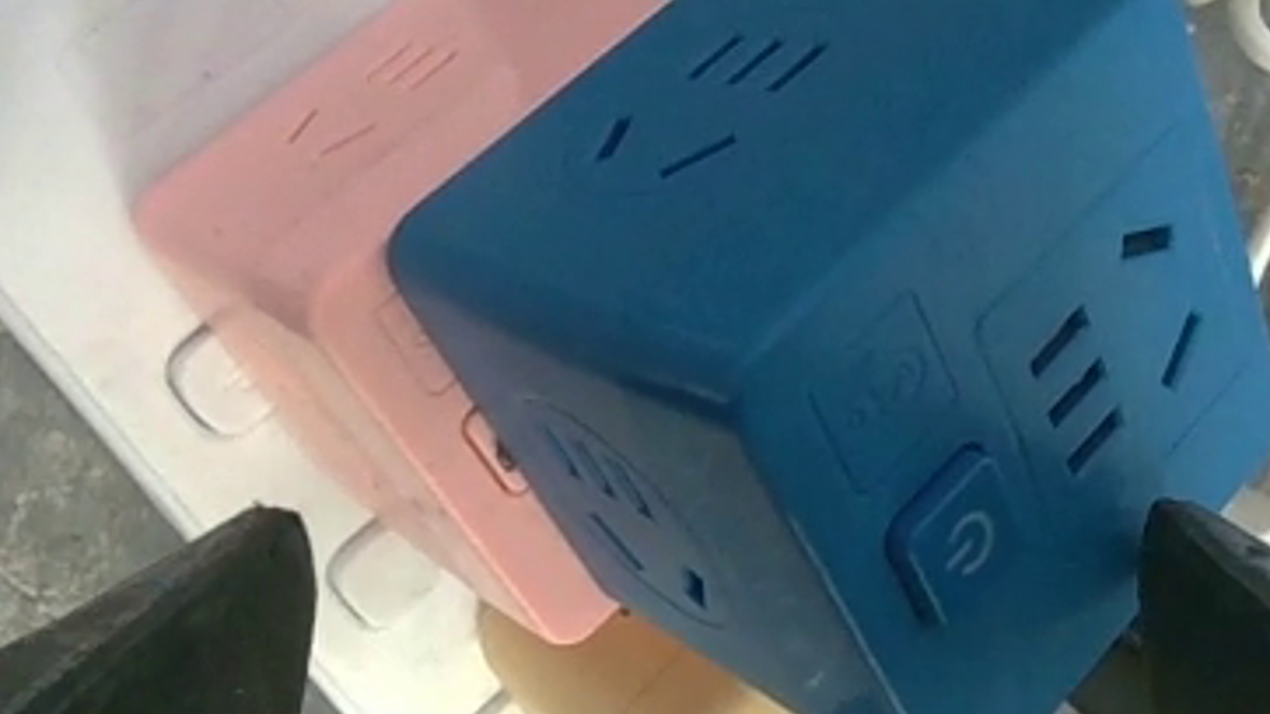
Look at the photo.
Which direction, left or right as seen by the camera, moves the power strip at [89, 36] horizontally farther from the blue cube plug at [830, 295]?
=> left
To touch the blue cube plug, would the camera have to travel farther than the pink cube at [264, 218] is from it?
=> no
A point one quarter of the way from the blue cube plug toward the power strip lies on which side of the blue cube plug, left or right?
=> left
Which image half, left or right, should the arm drop a lid in so it shares a side with the pink cube at [264, 218]?
=> left
